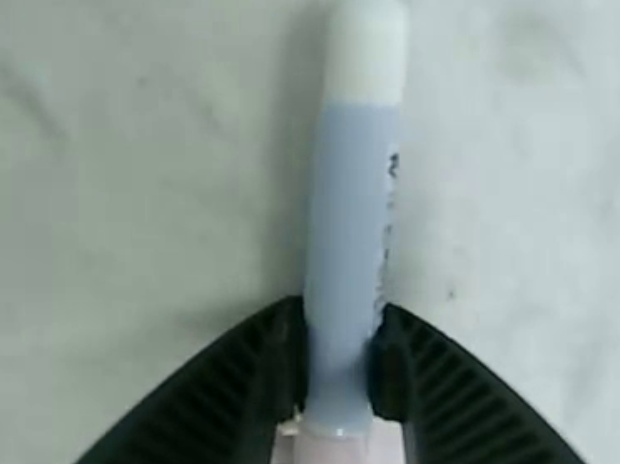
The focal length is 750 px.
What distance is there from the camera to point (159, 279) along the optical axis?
132 mm

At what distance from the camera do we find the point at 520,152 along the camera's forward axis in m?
0.126

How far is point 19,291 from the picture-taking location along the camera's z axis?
133mm

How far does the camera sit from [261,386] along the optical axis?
0.113 metres

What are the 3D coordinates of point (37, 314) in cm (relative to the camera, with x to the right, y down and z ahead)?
(-4.6, 1.4, 13.4)

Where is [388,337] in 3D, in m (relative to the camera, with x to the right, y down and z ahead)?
(0.013, 0.017, 0.122)

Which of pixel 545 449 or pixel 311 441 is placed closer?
pixel 545 449

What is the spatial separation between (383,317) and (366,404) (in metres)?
0.016

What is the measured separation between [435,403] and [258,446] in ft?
0.087

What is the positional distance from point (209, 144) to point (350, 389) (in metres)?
0.048

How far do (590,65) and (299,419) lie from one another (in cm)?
7.9

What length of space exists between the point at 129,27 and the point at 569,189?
0.256 feet

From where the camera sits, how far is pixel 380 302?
0.129 meters

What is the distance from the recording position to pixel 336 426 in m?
0.132

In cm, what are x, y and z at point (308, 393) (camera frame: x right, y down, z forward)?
(0.0, 2.8, 13.2)

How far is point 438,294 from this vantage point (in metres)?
0.133

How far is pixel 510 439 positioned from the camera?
97mm

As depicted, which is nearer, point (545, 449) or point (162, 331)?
point (545, 449)

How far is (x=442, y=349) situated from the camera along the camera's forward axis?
0.119 meters

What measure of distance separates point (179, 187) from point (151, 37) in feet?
0.080
